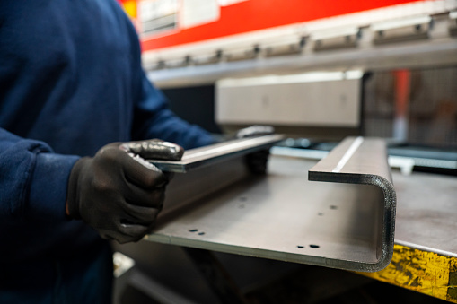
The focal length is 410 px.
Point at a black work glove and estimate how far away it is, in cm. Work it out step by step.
Location: (120, 188)
Endpoints: (83, 221), (173, 143)
Span in pixels = √((173 - 83)² + (221 - 143)²) = 119 px
Physical span ≈ 14.2 cm
Depth = focal length · physical span / span in pixels = 410 · 14.2 / 119 = 48.9 cm
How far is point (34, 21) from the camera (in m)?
0.619
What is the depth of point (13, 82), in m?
0.614
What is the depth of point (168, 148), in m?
0.498
